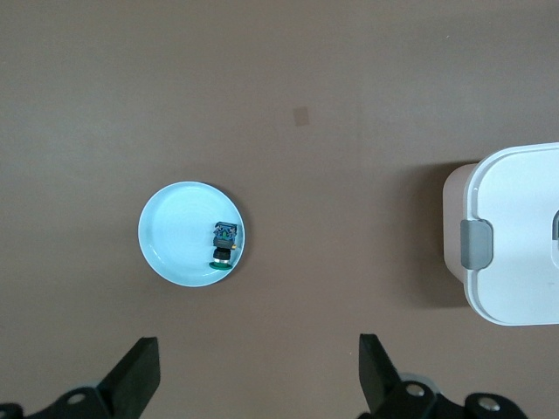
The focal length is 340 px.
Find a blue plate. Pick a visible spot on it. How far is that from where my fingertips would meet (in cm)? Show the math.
Where the fingertips would meet: at (261, 341), depth ~ 16.4 cm
Blue plate: at (179, 217), depth ~ 59.0 cm
Ahead = object depth - fingertip depth = 59.0 - 16.4 = 42.6 cm
Right of the fingertips ~ -16.9 cm
Down from the fingertips ~ -5.4 cm
Total distance = sqrt(ahead**2 + right**2 + down**2) = sqrt(42.6**2 + (-16.9)**2 + (-5.4)**2) = 46.1 cm
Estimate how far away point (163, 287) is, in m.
0.611
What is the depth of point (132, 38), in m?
0.553
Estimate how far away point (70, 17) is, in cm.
55.2
